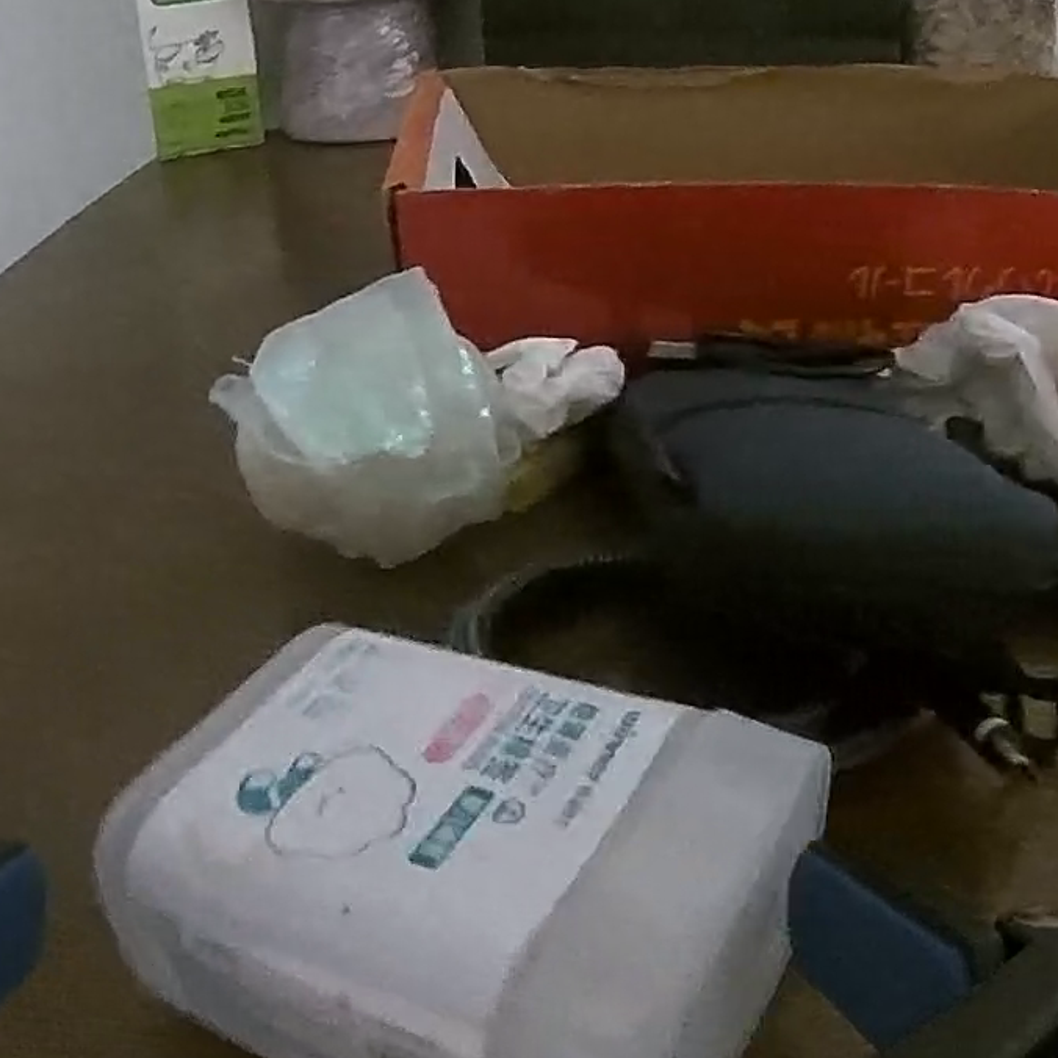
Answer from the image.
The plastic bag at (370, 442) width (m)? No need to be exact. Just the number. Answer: 0.06
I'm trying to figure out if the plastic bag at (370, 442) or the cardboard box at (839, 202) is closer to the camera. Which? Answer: plastic bag
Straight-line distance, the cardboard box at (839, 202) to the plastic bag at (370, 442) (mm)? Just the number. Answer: 140
